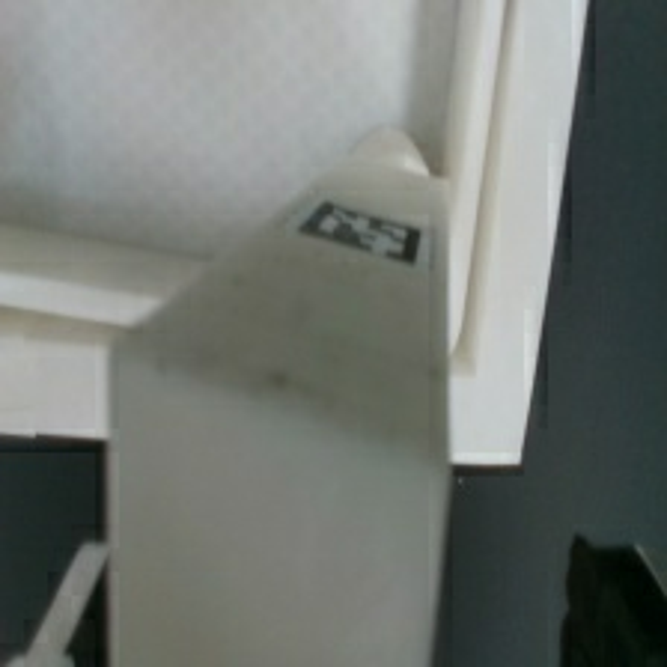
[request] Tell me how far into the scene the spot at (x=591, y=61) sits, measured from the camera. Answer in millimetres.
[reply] about 167 mm
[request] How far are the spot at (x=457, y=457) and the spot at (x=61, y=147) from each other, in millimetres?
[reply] about 154 mm
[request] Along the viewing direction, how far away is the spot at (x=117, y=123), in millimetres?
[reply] about 167 mm
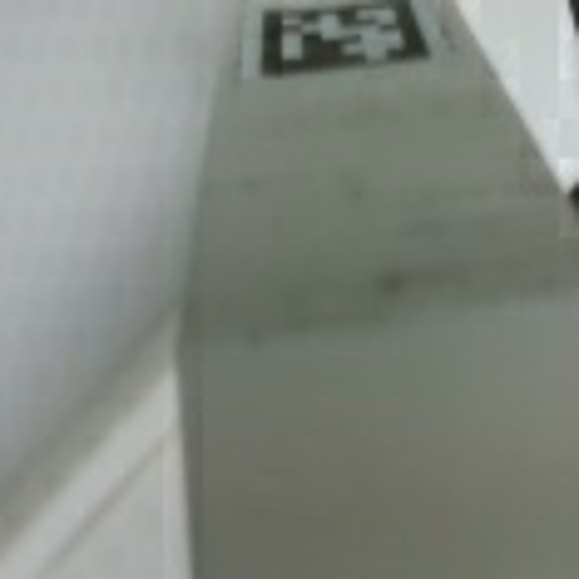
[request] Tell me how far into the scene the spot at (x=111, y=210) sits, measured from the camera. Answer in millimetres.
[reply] about 197 mm
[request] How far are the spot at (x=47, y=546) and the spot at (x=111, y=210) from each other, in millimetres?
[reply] about 48 mm
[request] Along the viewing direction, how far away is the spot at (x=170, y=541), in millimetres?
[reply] about 183 mm
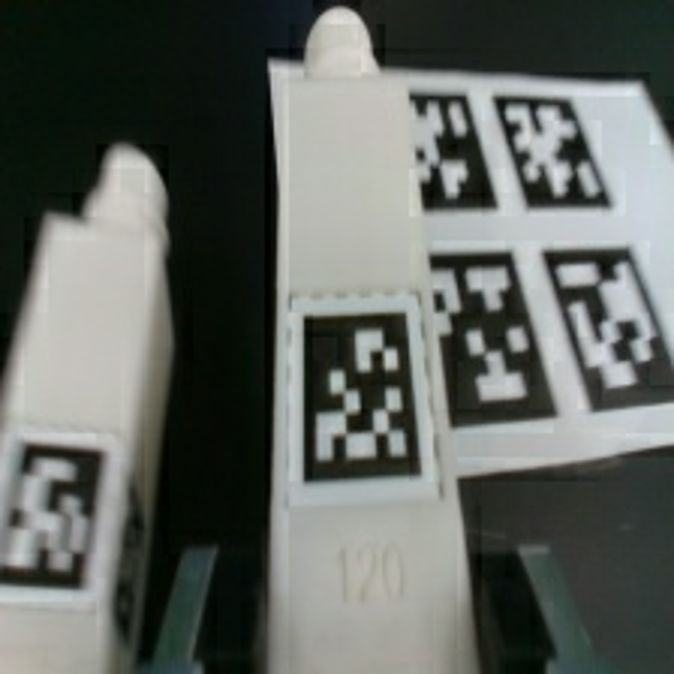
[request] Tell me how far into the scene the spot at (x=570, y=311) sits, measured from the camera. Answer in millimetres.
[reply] about 203 mm
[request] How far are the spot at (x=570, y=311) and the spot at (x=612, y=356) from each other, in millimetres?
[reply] about 19 mm
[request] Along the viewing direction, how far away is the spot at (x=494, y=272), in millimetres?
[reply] about 205 mm
